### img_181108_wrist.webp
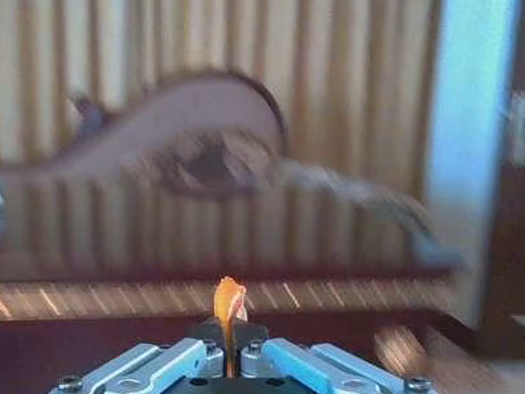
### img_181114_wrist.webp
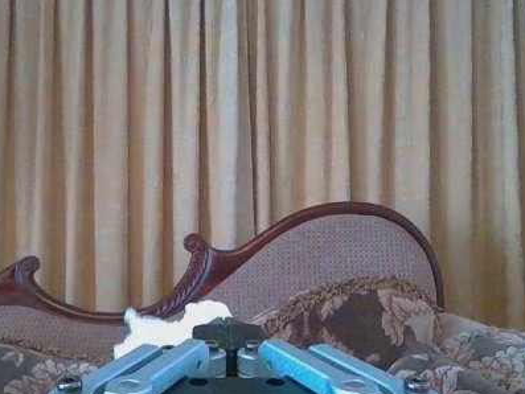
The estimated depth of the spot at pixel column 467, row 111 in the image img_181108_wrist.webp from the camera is 2.16 meters.
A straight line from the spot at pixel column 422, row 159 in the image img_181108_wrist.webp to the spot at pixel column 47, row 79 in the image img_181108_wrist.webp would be 1.95 meters long.
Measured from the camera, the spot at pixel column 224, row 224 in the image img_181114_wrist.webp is 2.18 meters away.
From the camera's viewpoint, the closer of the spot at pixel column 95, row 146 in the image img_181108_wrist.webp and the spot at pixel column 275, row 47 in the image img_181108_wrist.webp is the spot at pixel column 95, row 146 in the image img_181108_wrist.webp.
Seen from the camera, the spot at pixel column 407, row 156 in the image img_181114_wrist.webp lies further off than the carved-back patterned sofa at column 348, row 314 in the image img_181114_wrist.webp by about 0.90 meters.
